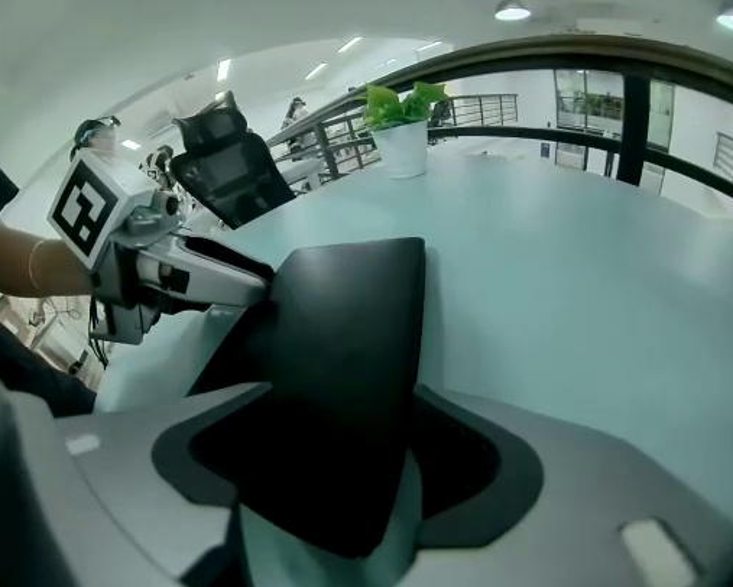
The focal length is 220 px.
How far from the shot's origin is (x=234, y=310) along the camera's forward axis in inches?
8.16

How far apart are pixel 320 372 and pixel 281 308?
58 millimetres

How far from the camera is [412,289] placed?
0.485ft

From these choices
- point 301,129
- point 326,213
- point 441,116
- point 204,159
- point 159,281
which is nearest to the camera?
point 159,281

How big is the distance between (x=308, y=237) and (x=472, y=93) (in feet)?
20.420

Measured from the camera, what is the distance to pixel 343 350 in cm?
13.0

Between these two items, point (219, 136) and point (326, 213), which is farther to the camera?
point (219, 136)

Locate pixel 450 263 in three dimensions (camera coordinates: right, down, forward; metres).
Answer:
(0.074, -0.026, 0.189)

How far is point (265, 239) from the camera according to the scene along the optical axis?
0.346 metres

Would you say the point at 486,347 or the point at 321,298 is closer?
the point at 486,347

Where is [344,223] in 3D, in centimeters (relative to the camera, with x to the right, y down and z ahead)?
(-3.1, -10.2, 30.6)

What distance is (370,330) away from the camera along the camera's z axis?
135mm

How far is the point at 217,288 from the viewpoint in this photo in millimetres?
142

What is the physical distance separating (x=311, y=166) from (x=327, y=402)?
51.96 inches

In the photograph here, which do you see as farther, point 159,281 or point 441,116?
point 441,116

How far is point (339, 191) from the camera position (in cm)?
44.1

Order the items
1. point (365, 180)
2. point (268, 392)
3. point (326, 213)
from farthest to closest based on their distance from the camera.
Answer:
1. point (365, 180)
2. point (326, 213)
3. point (268, 392)

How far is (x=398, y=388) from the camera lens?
0.114 metres

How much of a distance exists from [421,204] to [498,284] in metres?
0.181

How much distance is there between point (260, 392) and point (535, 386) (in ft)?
0.462

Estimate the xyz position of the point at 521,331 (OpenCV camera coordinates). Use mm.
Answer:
(98, 25, 126)

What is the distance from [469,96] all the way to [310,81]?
13.444 feet

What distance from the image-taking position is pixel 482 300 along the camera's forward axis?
15.2cm
